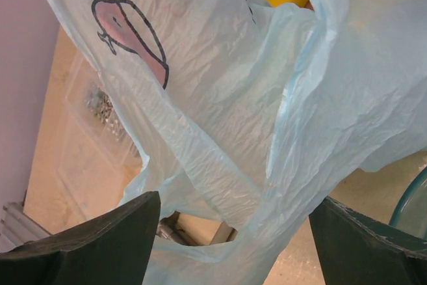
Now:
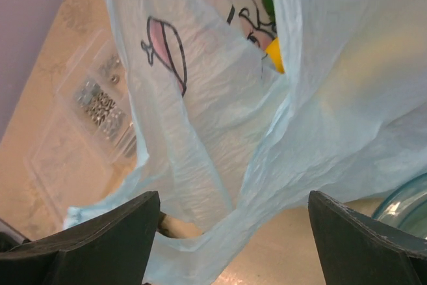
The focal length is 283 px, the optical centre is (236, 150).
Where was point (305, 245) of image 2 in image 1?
hidden
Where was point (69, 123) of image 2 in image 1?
[83, 129]
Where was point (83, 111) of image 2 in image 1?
[93, 115]
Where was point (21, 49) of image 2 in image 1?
[36, 62]
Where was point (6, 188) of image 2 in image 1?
[42, 198]
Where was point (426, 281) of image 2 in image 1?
on the gripper
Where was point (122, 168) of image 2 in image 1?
[133, 169]
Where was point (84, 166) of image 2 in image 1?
[101, 170]
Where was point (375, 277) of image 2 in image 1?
on the gripper
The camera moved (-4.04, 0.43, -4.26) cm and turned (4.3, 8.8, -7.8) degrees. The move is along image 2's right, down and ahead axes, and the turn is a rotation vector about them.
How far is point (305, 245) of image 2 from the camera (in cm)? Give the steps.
Same point in image 1: hidden, so can't triangulate
Estimated depth ~ 28.3 cm
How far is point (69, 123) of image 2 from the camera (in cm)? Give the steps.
Same point in image 1: (83, 129)
Lens distortion: small
Without the rotation = (83, 129) rotated by (-4.3, -8.8, 7.8) degrees = (26, 124)
Disparity in x = 26 - 69 = -43 px
Pixels from centre = 26 - 236 = -210 px
Depth = (focal length * move right - pixels from centre * move ahead) / disparity = (283 * (-4.04) - (-210) * (-4.26)) / (-43) = (-1143.32 - 894.6) / (-43) = -2037.92 / (-43) = 47.4 cm
